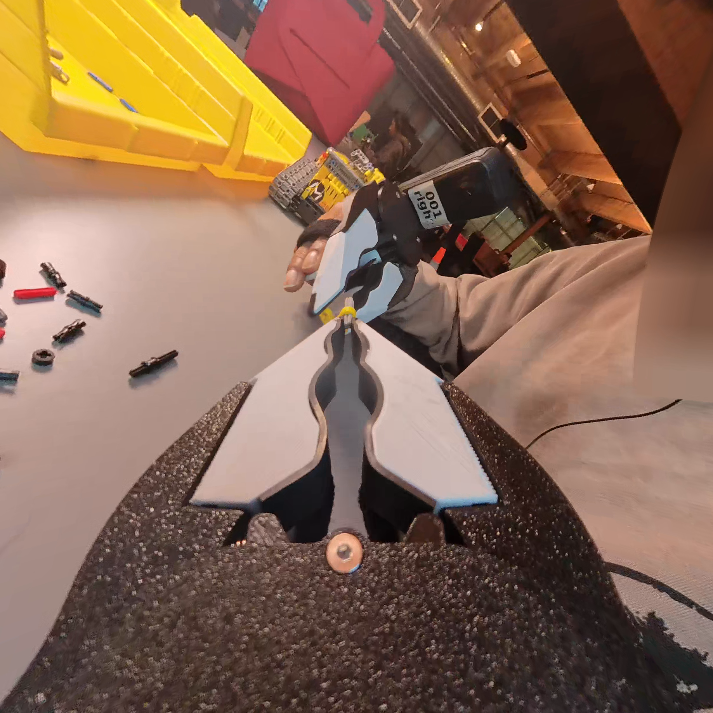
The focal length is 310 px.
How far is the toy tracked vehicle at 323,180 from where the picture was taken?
48.6 centimetres
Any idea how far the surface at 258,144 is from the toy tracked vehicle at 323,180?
16.2 centimetres
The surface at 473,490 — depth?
6.7 centimetres
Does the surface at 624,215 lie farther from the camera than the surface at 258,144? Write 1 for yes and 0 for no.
1
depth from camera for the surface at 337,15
76.5 centimetres
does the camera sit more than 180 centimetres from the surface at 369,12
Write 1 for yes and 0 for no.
0
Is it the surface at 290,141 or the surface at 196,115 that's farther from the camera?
the surface at 290,141
